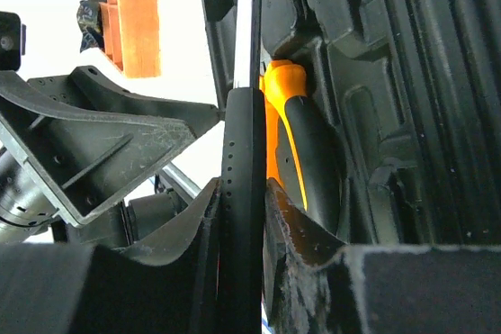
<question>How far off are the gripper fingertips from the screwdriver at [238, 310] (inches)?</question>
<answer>Around 2.3 in to the screwdriver at [238, 310].</answer>
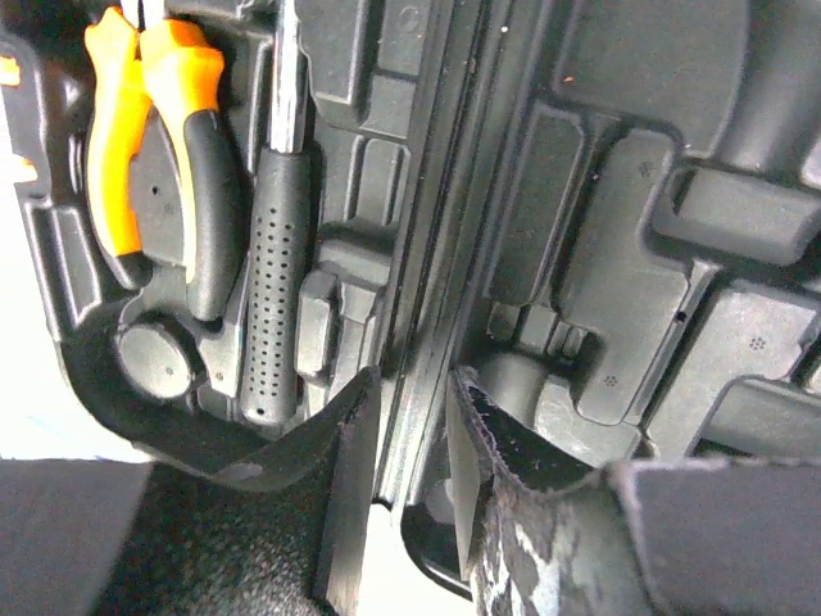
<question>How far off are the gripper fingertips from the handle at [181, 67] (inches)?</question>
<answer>Around 4.4 in to the handle at [181, 67].</answer>
